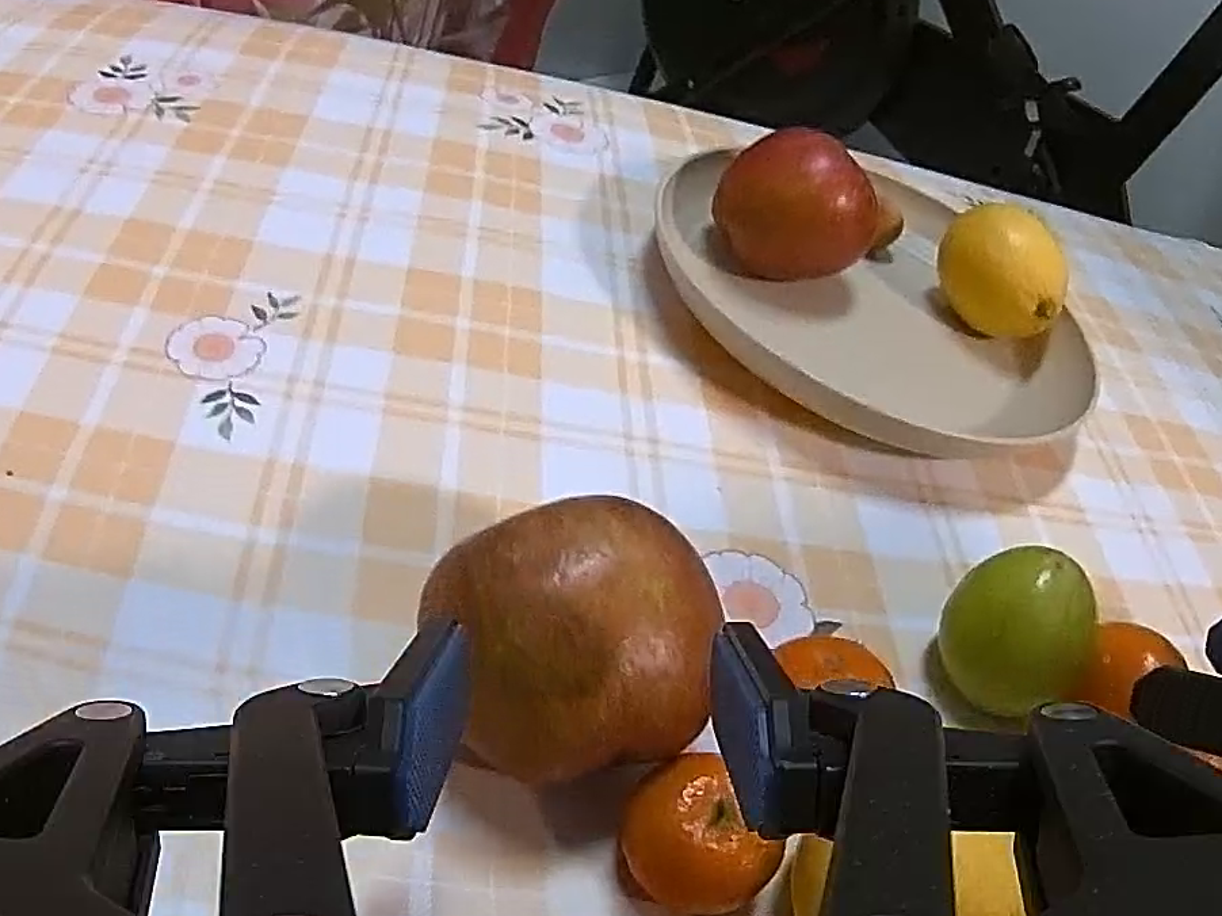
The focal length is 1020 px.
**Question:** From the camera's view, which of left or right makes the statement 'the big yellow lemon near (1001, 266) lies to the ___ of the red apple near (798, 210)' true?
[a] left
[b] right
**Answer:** b

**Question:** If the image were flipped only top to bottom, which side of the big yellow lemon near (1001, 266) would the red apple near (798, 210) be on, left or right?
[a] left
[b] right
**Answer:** a

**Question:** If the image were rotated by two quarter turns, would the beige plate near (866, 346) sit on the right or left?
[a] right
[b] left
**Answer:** b

